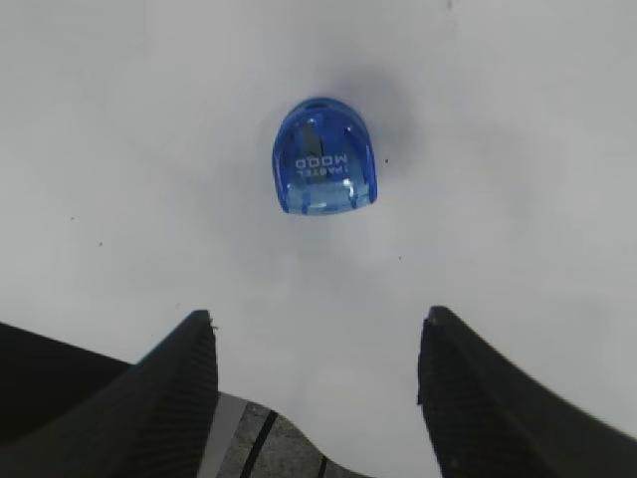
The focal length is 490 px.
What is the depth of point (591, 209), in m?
0.194
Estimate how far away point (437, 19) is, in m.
0.168
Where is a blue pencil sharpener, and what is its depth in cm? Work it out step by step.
Pixel: (323, 168)
Edges: (315, 98), (329, 213)
Size in the image = √((329 − 315)² + (213 − 98)²) = 116 px
Physical size ≈ 4.2 cm
Depth = focal length × physical size ÷ size in the image = 490 × 4.2 ÷ 116 = 17.7 cm
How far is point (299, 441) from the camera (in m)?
1.267
